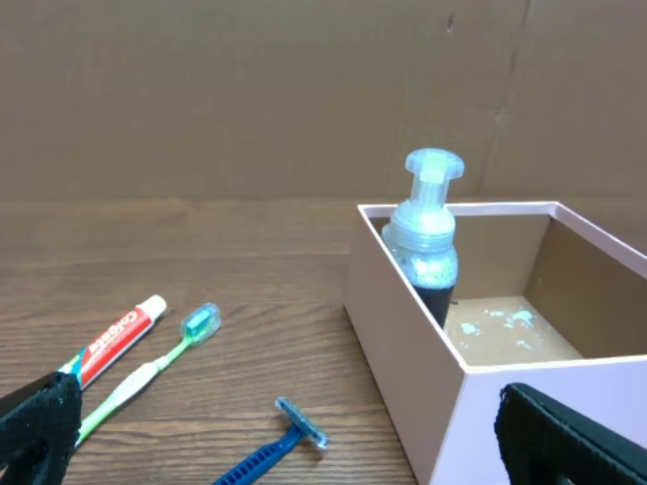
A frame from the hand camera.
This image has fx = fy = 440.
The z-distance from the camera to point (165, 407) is 29.2 cm.
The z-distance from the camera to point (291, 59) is 53.2 cm.
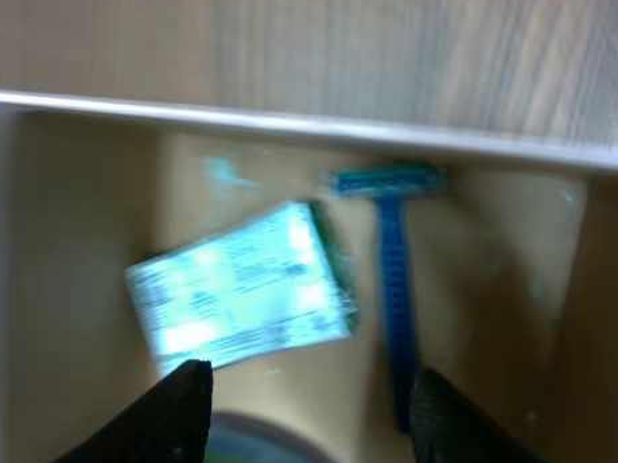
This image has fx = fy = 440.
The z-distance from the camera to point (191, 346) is 18.9 cm.
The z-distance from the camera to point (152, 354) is 21.9 cm.
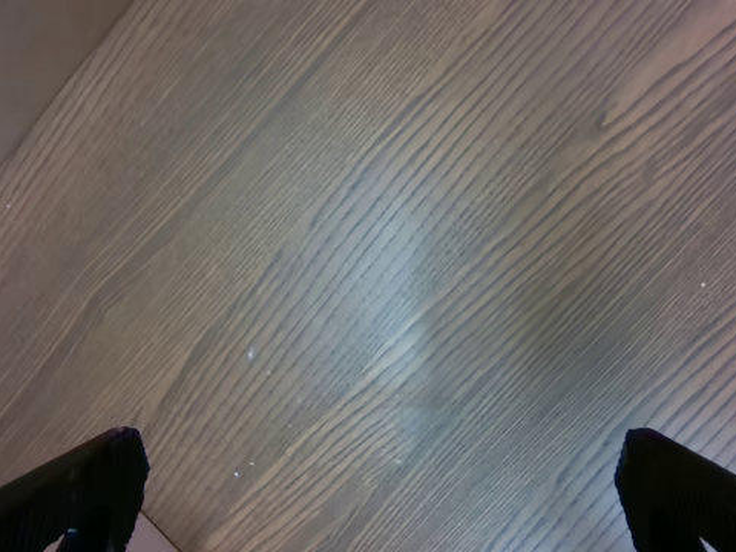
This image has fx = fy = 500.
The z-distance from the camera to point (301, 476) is 41.8 cm.
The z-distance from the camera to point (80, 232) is 45.2 cm.
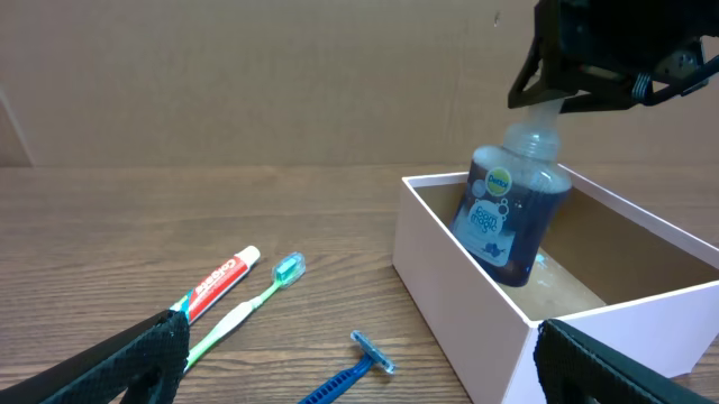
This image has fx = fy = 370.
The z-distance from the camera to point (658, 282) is 30.6 cm.
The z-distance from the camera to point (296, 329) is 31.0 cm.
